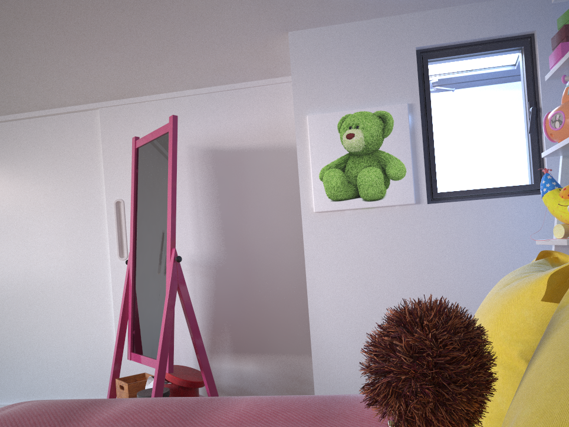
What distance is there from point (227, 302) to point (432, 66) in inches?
61.7

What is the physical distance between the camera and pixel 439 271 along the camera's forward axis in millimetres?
2262

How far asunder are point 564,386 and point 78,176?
9.94 ft

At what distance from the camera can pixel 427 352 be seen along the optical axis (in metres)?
0.60

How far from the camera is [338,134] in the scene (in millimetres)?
2367

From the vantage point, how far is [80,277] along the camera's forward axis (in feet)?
9.98

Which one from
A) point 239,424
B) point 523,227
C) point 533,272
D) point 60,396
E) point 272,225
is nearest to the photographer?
point 533,272

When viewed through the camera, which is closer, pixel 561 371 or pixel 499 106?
pixel 561 371

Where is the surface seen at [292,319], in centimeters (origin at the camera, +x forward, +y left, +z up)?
(275, -4, -57)

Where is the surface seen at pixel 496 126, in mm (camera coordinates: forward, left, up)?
(2306, -927, 380)

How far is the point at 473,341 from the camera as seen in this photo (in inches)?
23.7

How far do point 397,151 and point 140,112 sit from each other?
59.3 inches

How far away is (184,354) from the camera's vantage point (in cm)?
287

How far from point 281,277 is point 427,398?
221 cm

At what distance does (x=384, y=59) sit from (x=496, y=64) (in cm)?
48

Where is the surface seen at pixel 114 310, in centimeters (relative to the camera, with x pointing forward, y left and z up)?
(297, 97, -55)

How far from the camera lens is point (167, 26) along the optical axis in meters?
2.40

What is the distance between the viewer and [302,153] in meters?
2.42

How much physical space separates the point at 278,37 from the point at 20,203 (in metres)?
1.84

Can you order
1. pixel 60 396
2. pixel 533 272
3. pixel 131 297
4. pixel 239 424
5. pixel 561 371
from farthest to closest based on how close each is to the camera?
pixel 60 396 > pixel 131 297 > pixel 239 424 > pixel 533 272 > pixel 561 371

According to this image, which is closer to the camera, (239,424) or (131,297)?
(239,424)

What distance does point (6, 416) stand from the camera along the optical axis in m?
1.37

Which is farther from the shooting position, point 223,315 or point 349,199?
point 223,315
